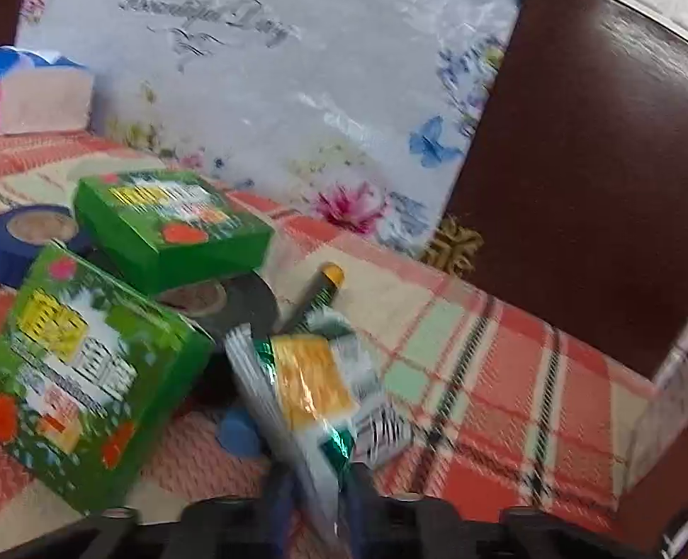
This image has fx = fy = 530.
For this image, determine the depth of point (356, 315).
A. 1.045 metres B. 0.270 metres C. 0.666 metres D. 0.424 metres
B
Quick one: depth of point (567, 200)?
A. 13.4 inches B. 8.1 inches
A
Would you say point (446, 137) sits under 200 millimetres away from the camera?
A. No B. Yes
A
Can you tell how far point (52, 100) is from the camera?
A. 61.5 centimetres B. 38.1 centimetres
B
